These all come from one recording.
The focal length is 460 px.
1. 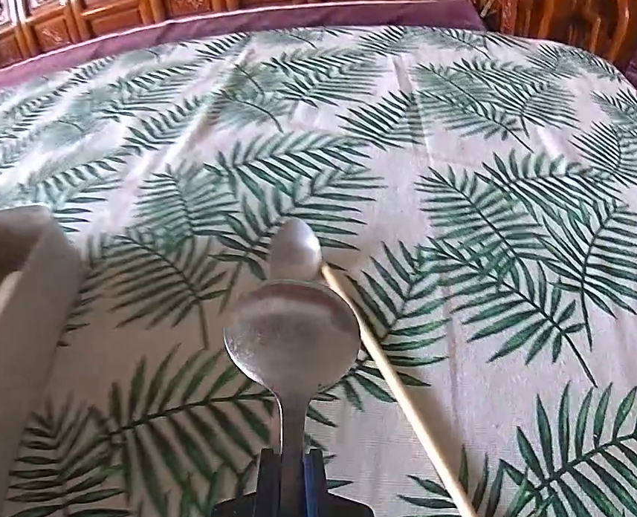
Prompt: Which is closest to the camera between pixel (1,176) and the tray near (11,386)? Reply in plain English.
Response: The tray near (11,386) is nearer the lens.

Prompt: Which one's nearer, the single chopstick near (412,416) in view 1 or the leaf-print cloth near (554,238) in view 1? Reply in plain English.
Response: That would be the single chopstick.

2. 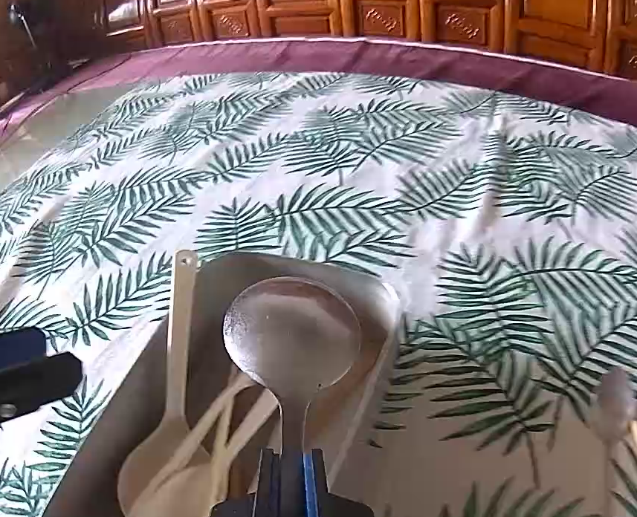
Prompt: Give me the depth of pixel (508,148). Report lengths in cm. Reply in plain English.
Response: The camera is 44.7 cm from pixel (508,148).

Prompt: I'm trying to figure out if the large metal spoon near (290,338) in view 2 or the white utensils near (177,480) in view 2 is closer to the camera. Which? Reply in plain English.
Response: The large metal spoon, by the look of it.

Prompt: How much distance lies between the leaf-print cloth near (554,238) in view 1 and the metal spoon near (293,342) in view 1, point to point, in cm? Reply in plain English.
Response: My estimate is 21.6 cm.

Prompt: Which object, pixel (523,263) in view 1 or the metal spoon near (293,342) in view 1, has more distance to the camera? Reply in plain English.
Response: Probably pixel (523,263) in view 1.

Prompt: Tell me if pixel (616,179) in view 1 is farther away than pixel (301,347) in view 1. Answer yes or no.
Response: yes

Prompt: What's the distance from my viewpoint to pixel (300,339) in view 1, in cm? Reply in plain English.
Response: Roughly 14.5 cm from the viewpoint.

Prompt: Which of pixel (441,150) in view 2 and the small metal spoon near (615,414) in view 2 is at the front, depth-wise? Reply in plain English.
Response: The small metal spoon near (615,414) in view 2, I think.

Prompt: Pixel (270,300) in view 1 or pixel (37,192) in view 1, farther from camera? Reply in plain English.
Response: Pixel (37,192) in view 1 is further away.

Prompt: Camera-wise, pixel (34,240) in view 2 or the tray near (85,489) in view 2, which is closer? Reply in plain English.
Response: The tray near (85,489) in view 2 is closer to the camera.

